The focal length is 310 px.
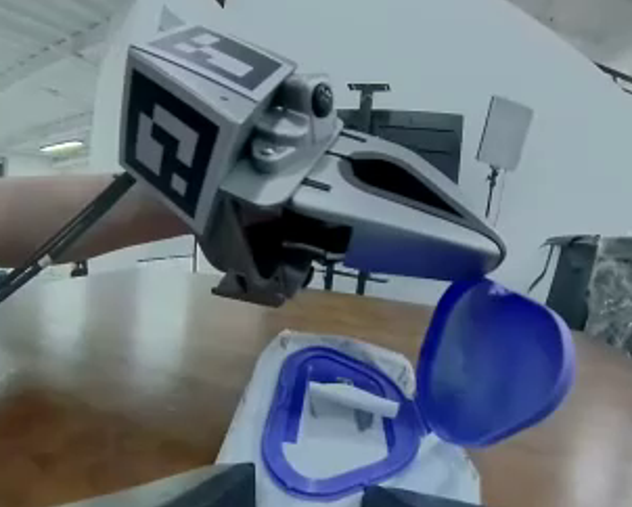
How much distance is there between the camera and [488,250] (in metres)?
0.145

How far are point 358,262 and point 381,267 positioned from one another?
1.2cm

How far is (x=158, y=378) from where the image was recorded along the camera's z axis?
20.3 centimetres

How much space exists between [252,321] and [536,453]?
12.18 inches

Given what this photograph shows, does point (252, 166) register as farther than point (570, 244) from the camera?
No

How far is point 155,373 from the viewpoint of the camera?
210 millimetres

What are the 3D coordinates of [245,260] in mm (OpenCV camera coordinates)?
(-34, 3, 152)

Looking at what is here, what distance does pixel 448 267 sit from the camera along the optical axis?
0.151 m

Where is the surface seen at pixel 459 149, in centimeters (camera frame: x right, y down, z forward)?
(84.3, -63.9, 182.5)

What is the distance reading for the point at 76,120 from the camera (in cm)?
290.0

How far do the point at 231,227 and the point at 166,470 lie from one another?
0.117 metres

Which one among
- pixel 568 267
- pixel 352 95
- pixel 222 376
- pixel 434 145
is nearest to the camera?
pixel 222 376

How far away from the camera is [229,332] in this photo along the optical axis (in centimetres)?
32.2

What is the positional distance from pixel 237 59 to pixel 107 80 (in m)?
2.159

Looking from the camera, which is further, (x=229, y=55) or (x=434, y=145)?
(x=434, y=145)

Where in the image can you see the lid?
(492, 363)

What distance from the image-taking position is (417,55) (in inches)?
84.53

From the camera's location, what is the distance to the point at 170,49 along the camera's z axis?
0.412 feet
